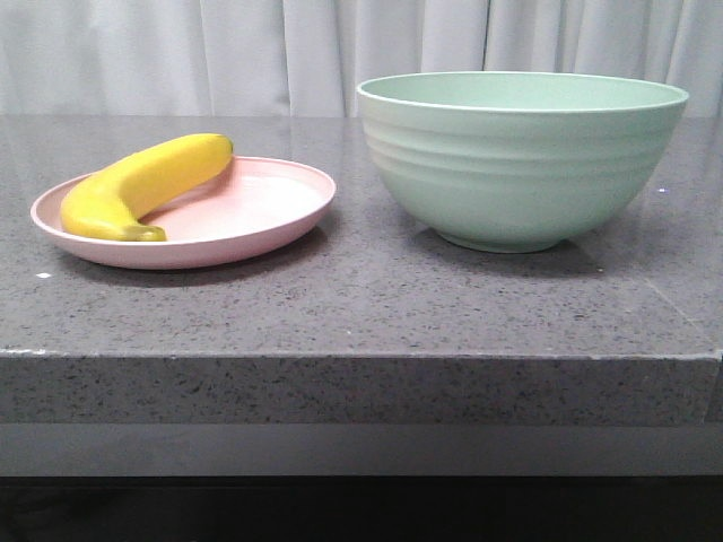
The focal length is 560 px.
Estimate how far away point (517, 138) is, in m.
0.27
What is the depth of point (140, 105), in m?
0.84
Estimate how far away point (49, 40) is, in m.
0.80
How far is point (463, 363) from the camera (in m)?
0.25
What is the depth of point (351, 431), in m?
0.29
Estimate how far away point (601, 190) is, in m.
0.29
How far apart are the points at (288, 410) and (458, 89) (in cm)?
30.1
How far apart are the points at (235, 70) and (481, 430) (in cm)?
68.6
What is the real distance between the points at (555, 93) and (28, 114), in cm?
77.9
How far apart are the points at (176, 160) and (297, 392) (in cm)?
22.9
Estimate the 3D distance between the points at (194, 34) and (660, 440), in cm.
77.0
